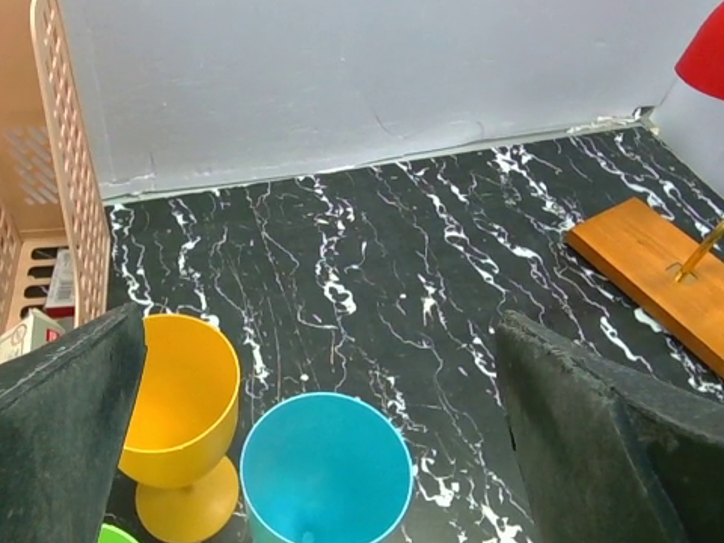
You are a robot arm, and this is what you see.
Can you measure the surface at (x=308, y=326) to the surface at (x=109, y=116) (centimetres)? Around 29.4 cm, point to point.
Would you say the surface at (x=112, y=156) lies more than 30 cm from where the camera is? Yes.
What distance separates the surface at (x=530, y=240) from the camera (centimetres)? Around 67.2 cm.
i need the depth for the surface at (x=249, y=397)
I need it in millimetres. I'd say 492 mm.
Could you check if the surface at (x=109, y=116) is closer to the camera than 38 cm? No.
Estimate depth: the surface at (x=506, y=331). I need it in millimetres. 141 mm or so.
